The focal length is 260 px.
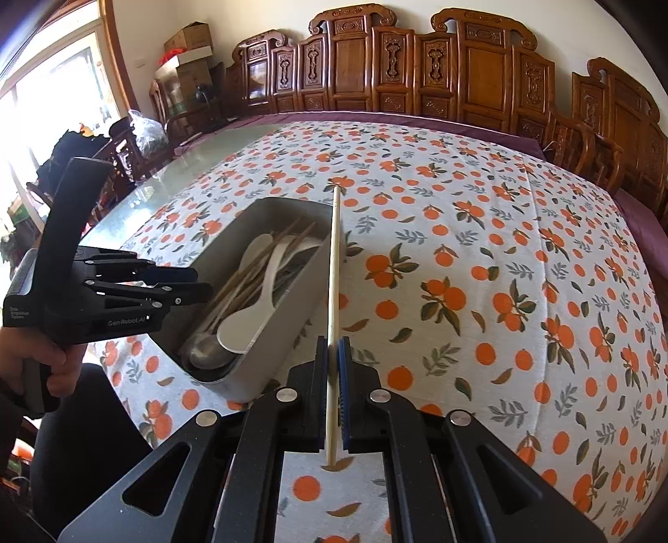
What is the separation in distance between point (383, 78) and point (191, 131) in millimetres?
1326

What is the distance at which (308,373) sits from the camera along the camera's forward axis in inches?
3.75

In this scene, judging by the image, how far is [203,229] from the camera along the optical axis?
0.375 m

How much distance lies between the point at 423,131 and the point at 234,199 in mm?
489

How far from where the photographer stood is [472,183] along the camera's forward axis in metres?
0.366

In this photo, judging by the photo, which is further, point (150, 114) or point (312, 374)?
point (150, 114)

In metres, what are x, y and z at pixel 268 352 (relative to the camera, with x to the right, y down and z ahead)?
(-0.049, 0.054, 0.188)

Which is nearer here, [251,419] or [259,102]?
[251,419]

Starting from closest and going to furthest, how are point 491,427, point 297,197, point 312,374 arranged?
point 312,374 → point 491,427 → point 297,197

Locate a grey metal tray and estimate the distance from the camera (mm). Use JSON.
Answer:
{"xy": [233, 247], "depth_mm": 284}

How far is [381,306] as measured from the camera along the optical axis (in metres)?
0.240

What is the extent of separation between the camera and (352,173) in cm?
42.0

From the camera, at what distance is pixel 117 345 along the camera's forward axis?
24.4cm

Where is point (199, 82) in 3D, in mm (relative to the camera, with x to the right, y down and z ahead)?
(-1015, -1521, 1310)

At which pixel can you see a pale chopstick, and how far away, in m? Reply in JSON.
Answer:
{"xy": [334, 267], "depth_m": 0.158}

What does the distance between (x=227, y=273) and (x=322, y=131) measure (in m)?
0.526

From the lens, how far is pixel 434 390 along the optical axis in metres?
0.180

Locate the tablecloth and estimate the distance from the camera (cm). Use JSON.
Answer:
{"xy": [480, 267], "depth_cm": 25.1}

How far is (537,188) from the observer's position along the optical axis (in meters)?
0.349

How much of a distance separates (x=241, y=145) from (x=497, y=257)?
2.364 feet
